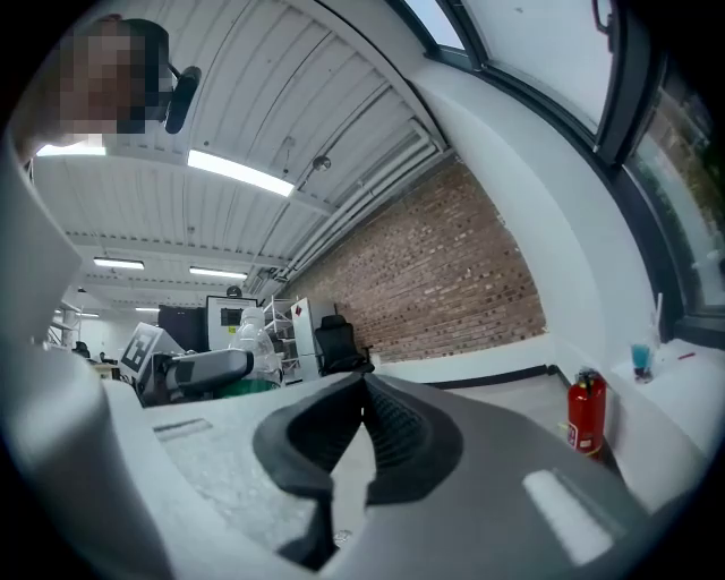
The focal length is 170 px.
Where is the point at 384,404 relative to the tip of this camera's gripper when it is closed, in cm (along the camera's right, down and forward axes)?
(1.8, 0.9, -2.6)

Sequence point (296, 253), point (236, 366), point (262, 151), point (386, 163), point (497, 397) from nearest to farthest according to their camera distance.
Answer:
1. point (236, 366)
2. point (497, 397)
3. point (262, 151)
4. point (386, 163)
5. point (296, 253)

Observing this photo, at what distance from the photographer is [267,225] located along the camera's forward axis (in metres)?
2.651

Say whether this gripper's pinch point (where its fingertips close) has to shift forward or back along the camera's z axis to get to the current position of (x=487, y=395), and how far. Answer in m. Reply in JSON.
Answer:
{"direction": "forward", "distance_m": 0.996}

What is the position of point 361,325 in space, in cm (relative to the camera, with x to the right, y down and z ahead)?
(-4.0, 54.2, 249.2)

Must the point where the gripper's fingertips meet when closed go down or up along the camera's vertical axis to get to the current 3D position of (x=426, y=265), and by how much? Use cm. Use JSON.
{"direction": "up", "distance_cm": 32.3}

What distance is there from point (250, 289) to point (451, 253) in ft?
16.389

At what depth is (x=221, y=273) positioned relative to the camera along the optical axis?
2841 mm

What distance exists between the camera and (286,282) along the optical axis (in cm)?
421.5

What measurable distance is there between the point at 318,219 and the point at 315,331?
1950mm

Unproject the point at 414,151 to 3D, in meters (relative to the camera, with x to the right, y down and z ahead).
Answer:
(0.545, -1.525, 1.542)

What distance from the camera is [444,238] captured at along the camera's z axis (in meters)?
1.735

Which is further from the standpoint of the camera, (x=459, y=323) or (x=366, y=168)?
(x=366, y=168)

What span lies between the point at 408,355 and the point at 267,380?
6.682 feet

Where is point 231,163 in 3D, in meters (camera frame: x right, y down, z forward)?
(-1.310, -1.238, 1.194)

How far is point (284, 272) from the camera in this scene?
3.538m

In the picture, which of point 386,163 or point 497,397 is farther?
point 386,163

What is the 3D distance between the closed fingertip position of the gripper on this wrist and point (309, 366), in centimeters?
259.9

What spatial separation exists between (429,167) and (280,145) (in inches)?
72.39

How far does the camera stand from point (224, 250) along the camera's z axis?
2819mm

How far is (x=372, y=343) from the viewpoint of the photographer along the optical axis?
234.4 centimetres

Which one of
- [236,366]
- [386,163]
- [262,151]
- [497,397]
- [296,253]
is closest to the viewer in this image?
[236,366]

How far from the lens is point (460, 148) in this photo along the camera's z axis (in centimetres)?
132.2

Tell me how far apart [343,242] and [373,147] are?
155.1 centimetres

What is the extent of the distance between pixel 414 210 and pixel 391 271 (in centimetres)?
84.1

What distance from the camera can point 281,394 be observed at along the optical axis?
2.77 inches
